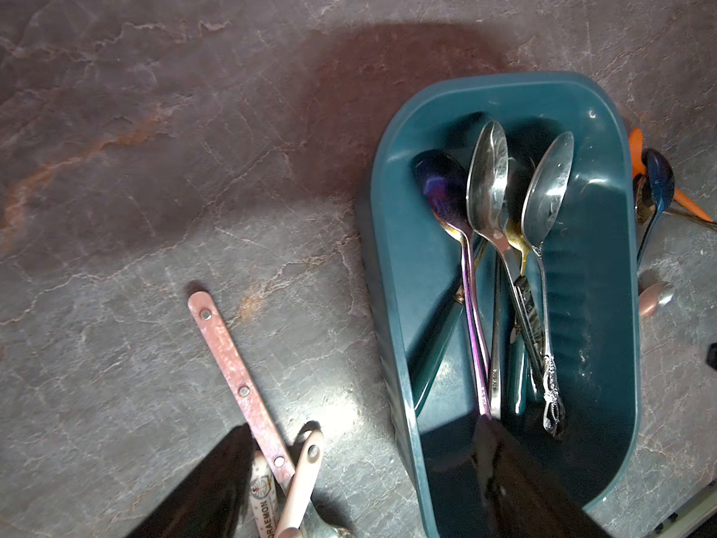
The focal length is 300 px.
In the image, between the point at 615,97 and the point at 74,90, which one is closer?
the point at 74,90

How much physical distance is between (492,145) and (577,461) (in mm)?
212

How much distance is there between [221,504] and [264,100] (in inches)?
6.83

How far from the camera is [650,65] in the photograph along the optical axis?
262 mm

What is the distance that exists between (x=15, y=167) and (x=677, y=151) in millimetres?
493

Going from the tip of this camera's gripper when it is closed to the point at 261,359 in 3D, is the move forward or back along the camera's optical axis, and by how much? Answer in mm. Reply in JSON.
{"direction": "forward", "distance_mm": 88}

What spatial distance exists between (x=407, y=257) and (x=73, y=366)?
191mm

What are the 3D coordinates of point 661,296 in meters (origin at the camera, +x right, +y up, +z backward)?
(0.299, -0.025, -0.291)

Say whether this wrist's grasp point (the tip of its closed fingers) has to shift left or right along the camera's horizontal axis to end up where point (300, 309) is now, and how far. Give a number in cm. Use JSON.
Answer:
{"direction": "left", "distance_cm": 3.8}

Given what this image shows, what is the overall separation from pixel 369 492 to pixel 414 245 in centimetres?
16.7

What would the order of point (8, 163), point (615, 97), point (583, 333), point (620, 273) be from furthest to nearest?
1. point (615, 97)
2. point (583, 333)
3. point (620, 273)
4. point (8, 163)

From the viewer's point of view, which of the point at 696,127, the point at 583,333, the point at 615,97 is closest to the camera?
the point at 583,333

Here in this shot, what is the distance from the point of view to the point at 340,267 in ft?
0.64

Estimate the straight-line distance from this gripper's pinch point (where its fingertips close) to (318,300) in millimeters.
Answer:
104

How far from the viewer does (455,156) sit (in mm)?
204

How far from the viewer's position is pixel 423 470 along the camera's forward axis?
14.6 cm

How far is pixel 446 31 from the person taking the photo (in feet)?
0.66

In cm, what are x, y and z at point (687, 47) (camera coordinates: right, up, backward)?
(31.0, 19.5, -27.5)

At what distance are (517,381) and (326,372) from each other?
14.5 cm

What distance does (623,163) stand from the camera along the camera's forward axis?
6.77 inches

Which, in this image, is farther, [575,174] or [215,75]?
[575,174]

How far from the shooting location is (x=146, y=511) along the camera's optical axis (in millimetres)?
173

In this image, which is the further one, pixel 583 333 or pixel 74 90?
pixel 583 333

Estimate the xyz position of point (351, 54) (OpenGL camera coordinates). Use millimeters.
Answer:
(-4, 122, -183)

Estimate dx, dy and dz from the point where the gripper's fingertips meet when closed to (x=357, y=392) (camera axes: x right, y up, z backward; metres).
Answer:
(-0.003, -0.028, -0.110)

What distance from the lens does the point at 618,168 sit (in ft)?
0.57

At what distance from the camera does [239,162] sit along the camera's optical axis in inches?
6.72
